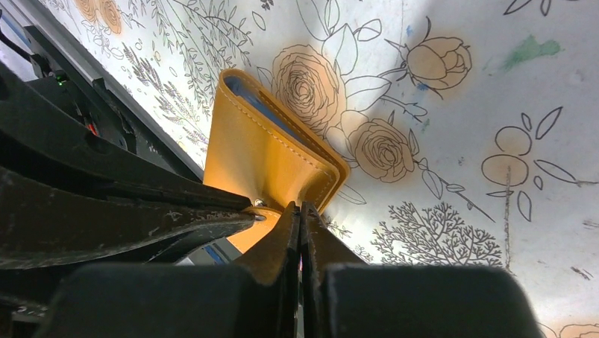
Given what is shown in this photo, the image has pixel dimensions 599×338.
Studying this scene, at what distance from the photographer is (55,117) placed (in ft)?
0.301

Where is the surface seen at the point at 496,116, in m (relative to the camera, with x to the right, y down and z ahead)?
(0.058, -0.015, 0.093)

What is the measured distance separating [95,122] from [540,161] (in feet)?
1.220

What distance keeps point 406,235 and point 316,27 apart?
9.2 cm

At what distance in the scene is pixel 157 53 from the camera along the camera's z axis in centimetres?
20.5

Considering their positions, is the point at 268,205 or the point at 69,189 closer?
the point at 69,189

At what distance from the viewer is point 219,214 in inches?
5.49

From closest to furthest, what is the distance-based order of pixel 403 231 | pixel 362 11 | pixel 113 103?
pixel 362 11 → pixel 403 231 → pixel 113 103

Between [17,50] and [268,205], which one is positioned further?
[17,50]

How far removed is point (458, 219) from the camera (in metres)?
0.117

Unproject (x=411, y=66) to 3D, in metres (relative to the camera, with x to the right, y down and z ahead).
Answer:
(0.036, -0.033, 0.103)

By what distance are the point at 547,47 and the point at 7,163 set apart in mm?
137

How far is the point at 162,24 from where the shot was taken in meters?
0.187

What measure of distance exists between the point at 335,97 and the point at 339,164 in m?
0.029

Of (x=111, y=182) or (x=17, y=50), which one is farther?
(x=17, y=50)

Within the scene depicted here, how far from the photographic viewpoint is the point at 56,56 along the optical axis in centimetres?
33.3

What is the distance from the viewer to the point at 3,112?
74 mm

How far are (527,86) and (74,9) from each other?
31.8 cm

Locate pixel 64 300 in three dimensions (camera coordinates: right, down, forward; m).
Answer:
(-0.024, 0.013, 0.032)

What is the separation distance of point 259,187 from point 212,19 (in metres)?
0.085

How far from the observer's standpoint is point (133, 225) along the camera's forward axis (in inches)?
4.01

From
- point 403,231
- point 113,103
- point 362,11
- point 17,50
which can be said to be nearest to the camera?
point 362,11

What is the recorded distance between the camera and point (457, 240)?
0.396 ft
